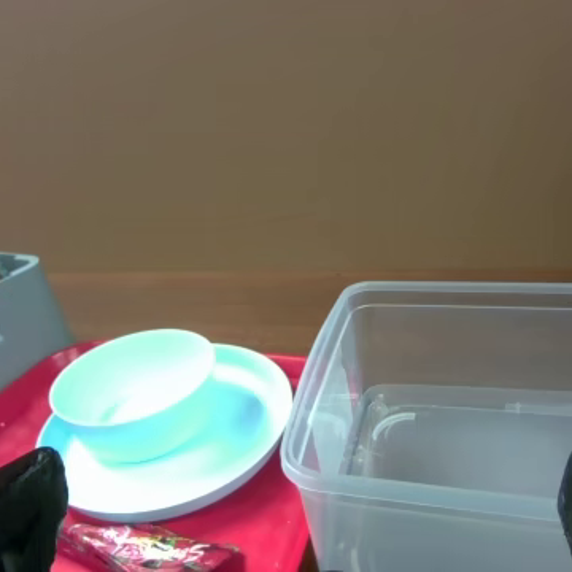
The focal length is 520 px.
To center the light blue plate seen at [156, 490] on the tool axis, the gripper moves 99 millimetres to the left and 179 millimetres down.
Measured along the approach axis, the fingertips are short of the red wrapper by 125 millimetres.
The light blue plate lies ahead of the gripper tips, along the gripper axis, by 165 millimetres.
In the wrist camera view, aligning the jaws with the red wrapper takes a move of 97 millimetres to the left and 179 millimetres down.
